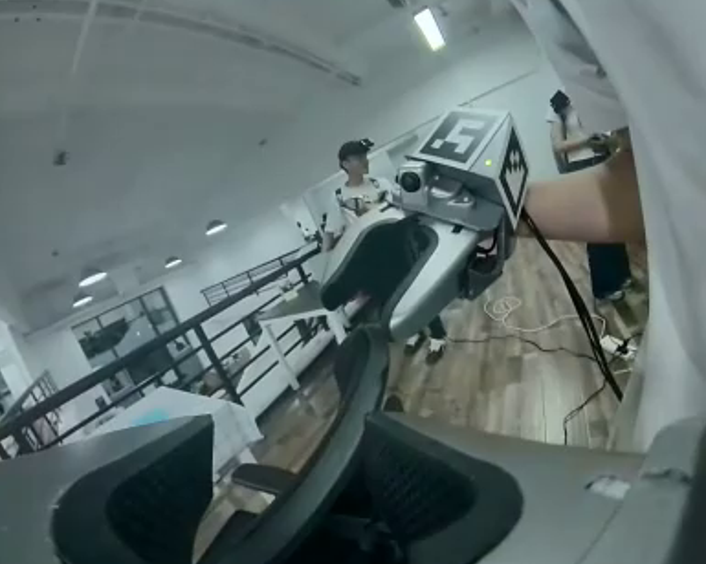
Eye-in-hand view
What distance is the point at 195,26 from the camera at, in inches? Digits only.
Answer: 60.5
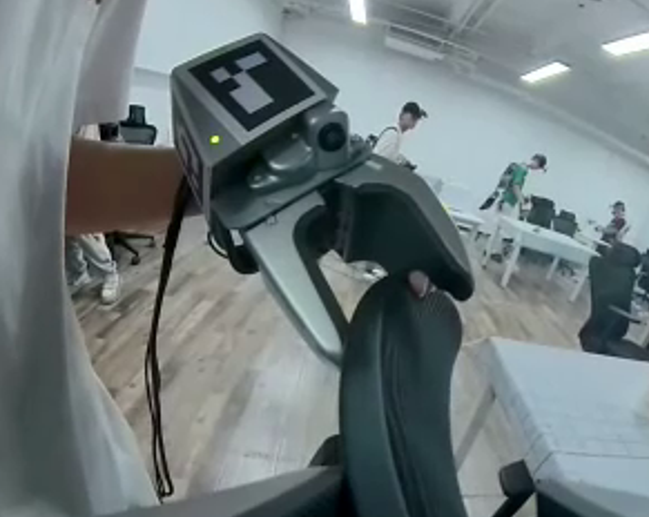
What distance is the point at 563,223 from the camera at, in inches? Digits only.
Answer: 184.8
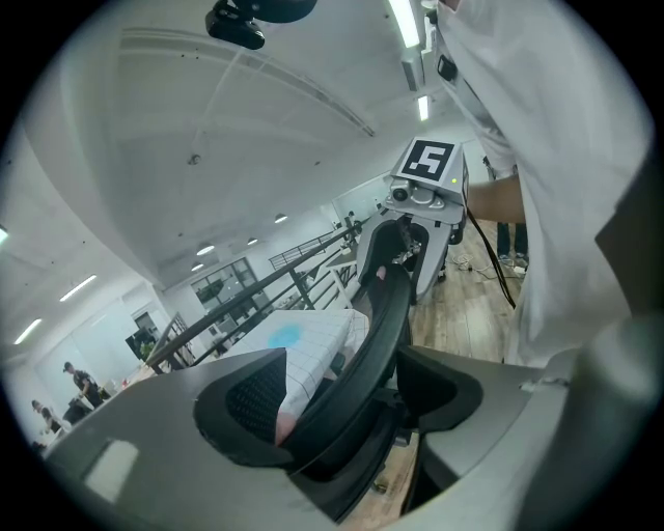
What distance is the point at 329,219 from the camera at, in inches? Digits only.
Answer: 243.0
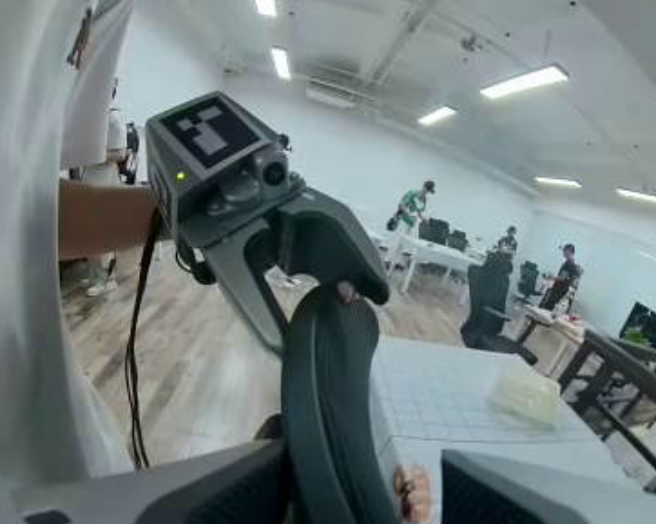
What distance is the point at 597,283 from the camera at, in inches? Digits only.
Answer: 142.1
